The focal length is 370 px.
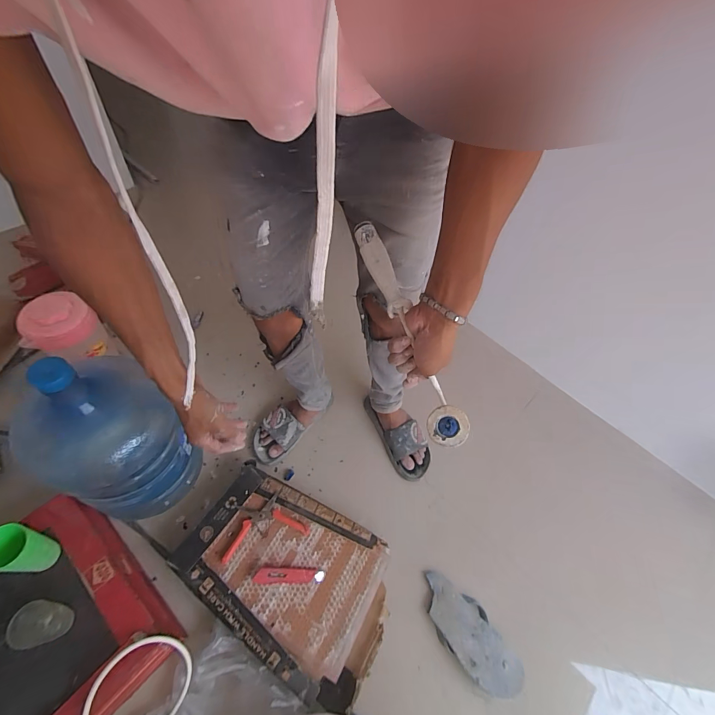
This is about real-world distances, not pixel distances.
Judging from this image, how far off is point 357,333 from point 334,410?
24.7 cm

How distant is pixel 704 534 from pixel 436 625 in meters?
0.97

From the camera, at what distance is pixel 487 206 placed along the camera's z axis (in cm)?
37.2

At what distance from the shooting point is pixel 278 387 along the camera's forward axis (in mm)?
1130

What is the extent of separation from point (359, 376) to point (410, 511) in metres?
0.41

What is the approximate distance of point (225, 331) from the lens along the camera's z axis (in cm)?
119.1

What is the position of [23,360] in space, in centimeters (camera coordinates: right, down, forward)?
(-93.0, 0.8, 102.1)

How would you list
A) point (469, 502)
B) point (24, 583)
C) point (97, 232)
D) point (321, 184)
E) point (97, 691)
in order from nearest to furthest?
point (321, 184) < point (97, 232) < point (97, 691) < point (24, 583) < point (469, 502)

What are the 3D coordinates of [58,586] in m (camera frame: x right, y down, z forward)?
(-0.621, 0.475, 0.761)

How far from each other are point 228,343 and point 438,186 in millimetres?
861

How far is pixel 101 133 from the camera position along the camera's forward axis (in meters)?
0.14

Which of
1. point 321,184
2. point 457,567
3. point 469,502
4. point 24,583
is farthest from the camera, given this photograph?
point 469,502

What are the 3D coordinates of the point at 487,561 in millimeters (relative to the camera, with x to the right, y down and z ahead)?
(340, 534, 958)

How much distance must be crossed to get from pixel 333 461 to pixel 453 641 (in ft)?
1.59

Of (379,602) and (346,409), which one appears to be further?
(346,409)

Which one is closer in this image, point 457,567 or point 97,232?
point 97,232

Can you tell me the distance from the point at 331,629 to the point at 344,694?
11.8 cm

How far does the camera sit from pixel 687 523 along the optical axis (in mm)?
1141

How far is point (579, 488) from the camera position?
1074mm

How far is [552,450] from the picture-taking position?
111.2cm

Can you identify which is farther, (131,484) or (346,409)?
(346,409)

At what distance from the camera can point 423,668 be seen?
827 mm

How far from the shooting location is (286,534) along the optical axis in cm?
83.4
